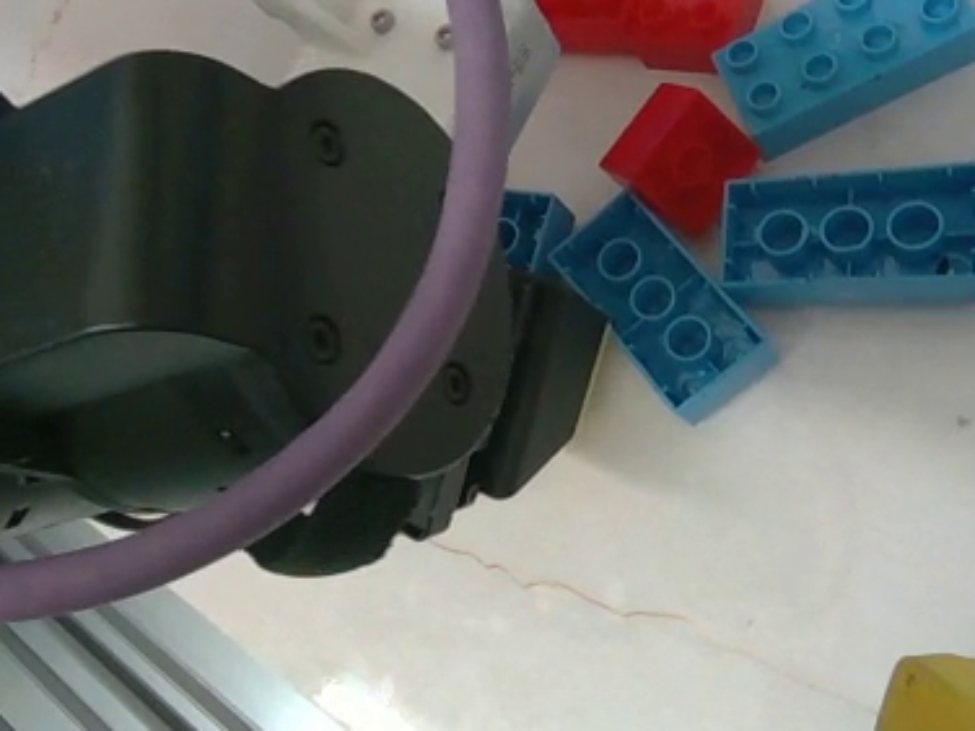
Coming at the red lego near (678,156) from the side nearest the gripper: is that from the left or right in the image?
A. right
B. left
B.
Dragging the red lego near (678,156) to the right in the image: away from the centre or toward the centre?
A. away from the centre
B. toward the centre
A.
